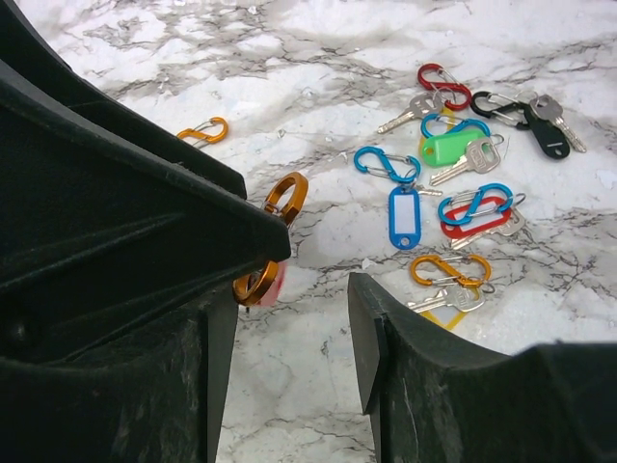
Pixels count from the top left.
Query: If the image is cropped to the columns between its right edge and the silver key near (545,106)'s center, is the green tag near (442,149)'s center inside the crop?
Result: no
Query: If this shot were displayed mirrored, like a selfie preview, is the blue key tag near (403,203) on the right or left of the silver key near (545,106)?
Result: right
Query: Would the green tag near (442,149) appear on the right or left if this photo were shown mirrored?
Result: left
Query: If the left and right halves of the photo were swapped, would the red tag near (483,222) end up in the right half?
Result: no
